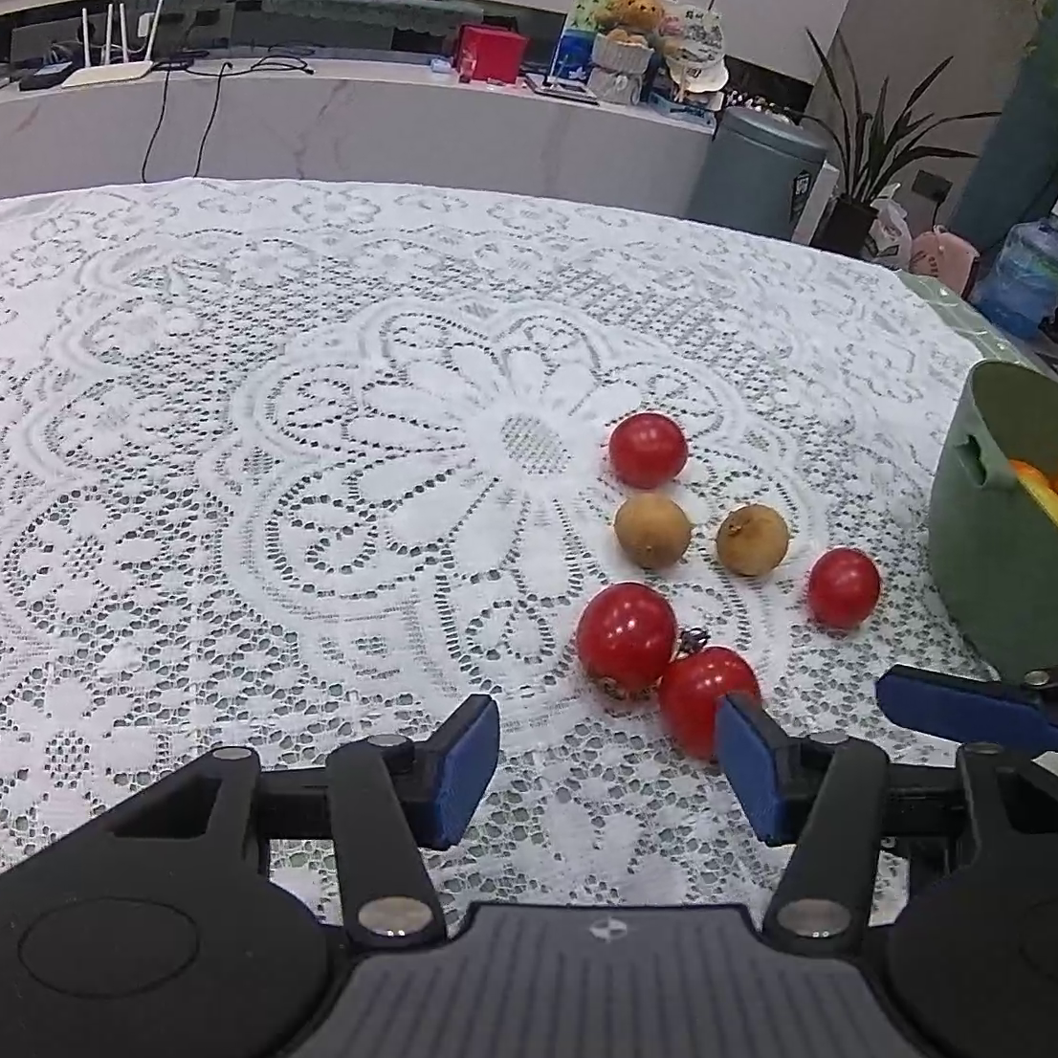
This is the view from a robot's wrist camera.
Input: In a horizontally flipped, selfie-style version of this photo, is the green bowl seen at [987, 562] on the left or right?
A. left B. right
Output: A. left
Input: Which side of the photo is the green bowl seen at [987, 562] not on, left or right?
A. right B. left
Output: B. left
